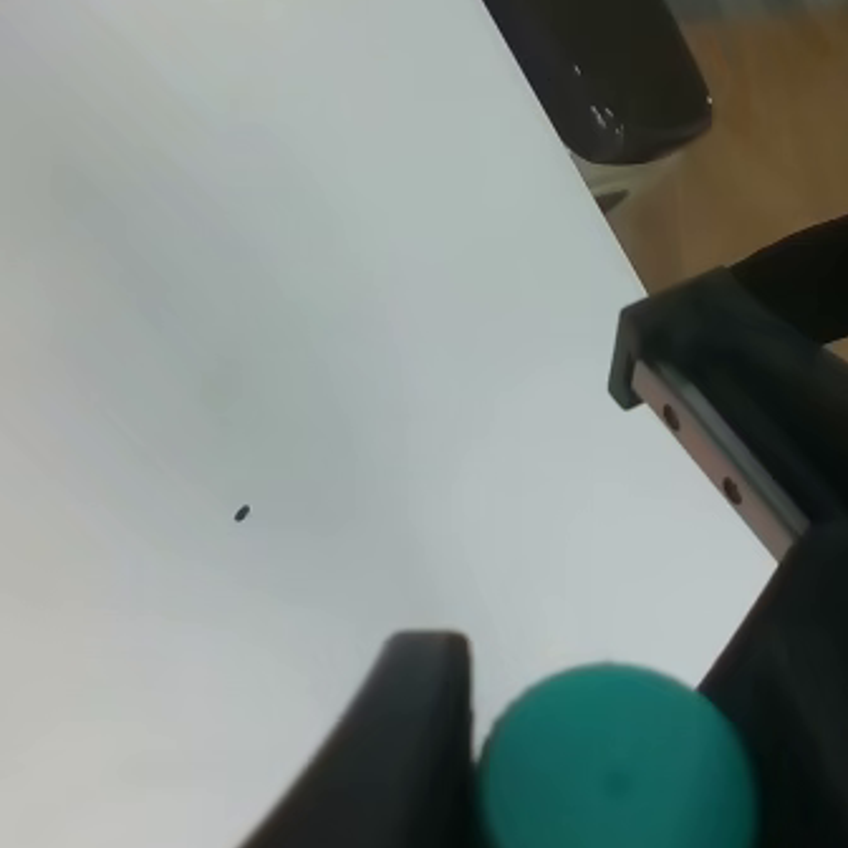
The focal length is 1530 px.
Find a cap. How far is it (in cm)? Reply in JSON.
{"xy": [617, 813], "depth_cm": 10.1}
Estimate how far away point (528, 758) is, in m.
0.104
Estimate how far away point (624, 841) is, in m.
0.100
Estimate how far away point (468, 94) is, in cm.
69.6
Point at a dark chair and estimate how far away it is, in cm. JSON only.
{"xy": [589, 21], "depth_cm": 119.5}
